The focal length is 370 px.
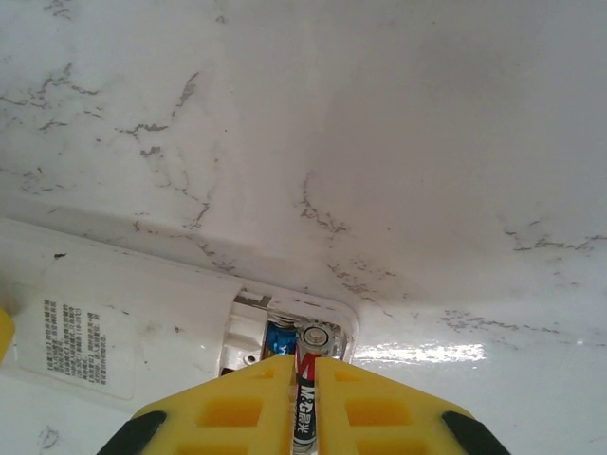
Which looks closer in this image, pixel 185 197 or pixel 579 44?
pixel 579 44

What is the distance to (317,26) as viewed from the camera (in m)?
0.092

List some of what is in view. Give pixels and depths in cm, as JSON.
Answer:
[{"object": "flat white plastic remote control", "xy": [141, 313], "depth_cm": 10.5}]

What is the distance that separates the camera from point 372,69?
9.3cm

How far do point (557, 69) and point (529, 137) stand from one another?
1.6cm

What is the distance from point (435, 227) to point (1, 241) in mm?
127

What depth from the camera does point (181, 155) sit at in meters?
0.109

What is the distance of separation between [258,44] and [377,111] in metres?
0.036

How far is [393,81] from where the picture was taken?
0.093m

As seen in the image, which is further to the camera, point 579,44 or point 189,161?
point 189,161

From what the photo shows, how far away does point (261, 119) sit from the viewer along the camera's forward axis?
0.101 m

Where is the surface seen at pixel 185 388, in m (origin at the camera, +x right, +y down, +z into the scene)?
(-0.035, 0.047, 0.110)

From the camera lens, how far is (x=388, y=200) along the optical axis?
10.1 cm

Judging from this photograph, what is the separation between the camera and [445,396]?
114 mm

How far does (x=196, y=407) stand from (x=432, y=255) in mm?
70

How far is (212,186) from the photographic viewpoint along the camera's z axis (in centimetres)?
10.9

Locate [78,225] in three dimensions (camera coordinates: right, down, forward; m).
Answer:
(-0.074, -0.002, 0.122)
